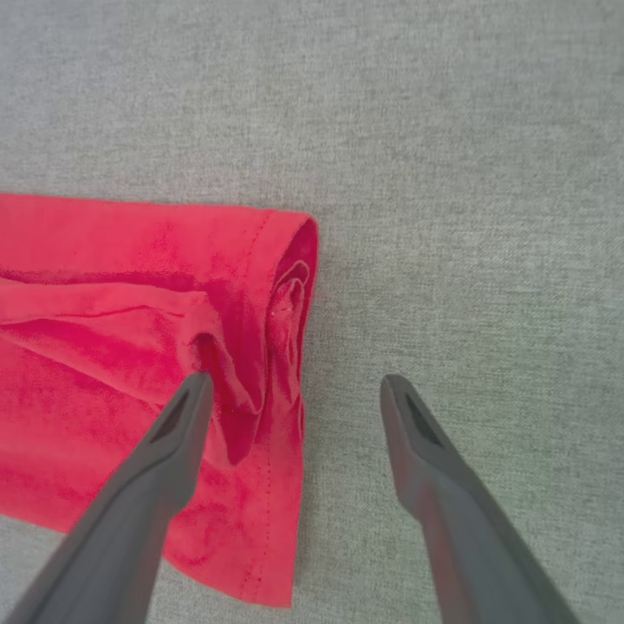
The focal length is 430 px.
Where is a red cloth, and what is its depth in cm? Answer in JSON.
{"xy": [27, 313], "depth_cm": 15.4}
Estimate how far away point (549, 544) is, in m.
0.126
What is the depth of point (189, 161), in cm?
16.7
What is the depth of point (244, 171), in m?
0.160
